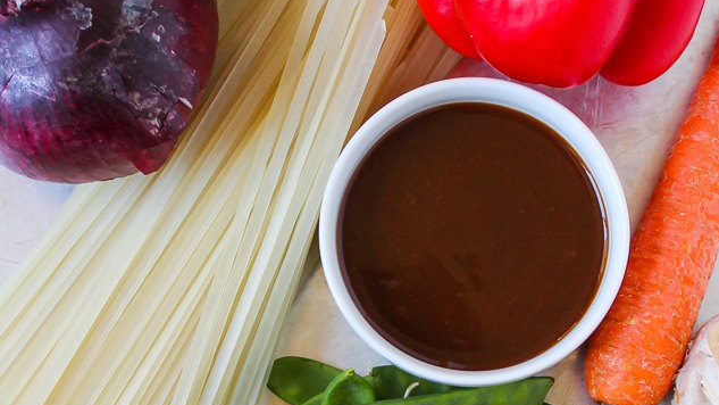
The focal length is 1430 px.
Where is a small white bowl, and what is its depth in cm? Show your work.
Position in the image: (518, 105)
Edge pixels: (319, 245), (623, 196)
Apparent span = √((623 − 319)² + (245 − 196)²) = 308 px
Real span ≈ 9.2 cm
Distance = focal length × real span / apparent span = 1430 × 9.2 / 308 = 42.7 cm
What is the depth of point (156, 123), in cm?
42.0
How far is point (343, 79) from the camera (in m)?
0.45
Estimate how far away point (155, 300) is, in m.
0.45
